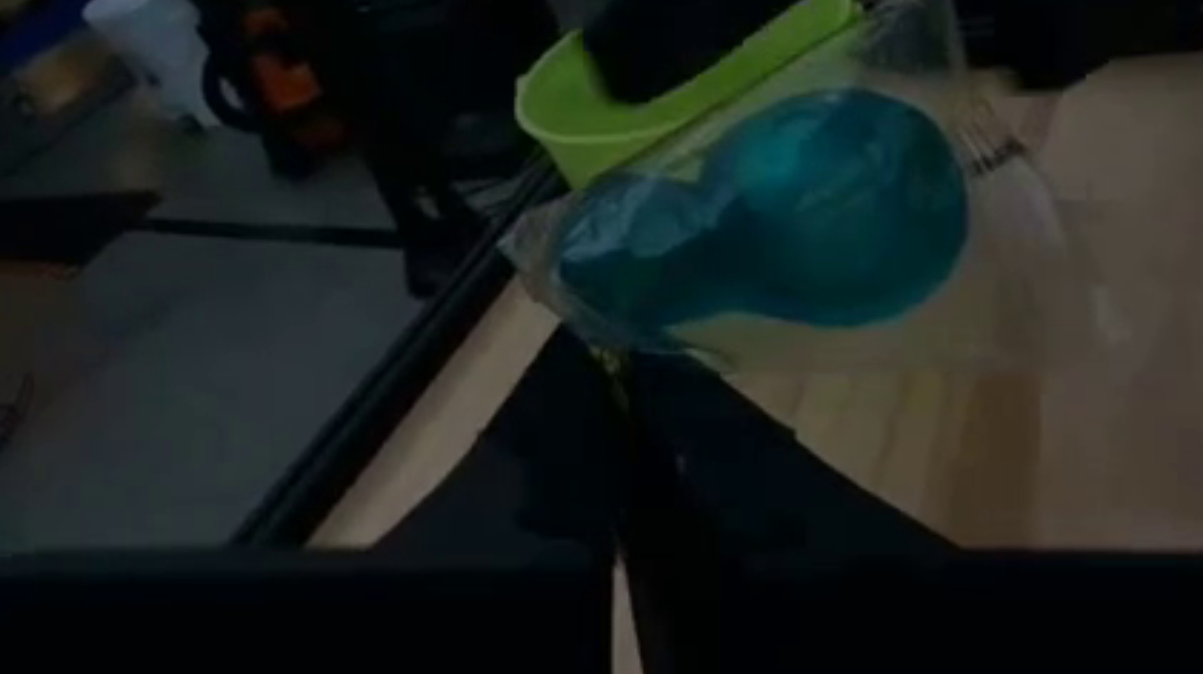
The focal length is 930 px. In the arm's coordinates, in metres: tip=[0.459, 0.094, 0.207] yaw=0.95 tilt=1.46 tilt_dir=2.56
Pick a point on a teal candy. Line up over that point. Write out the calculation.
Teal candy: pixel (812, 238)
Where the gripper would land: below the picture
Error right in the picture ~ 0.023 m
Error up in the picture ~ -0.015 m (measured in the arm's xy plane; from this camera angle, the point appears above the landing spot)
Picture right, in the arm's axes = (cos(yaw), sin(yaw)) = (cos(0.95), sin(0.95)) = (0.582, 0.813)
Picture up, in the arm's axes = (-sin(yaw), cos(yaw)) = (-0.813, 0.582)
Move = error right * picture right + error up * picture up = 0.023 * (0.582, 0.813) + (-0.015) * (-0.813, 0.582) = (0.026, 0.010) m
Target = tip + move = (0.459, 0.094) + (0.026, 0.010) = (0.485, 0.104) m
Length of the move = sqrt(0.026**2 + 0.010**2) = 0.028 m
Already lined up (within 0.02 m)? 0.028 >= 0.02, so no
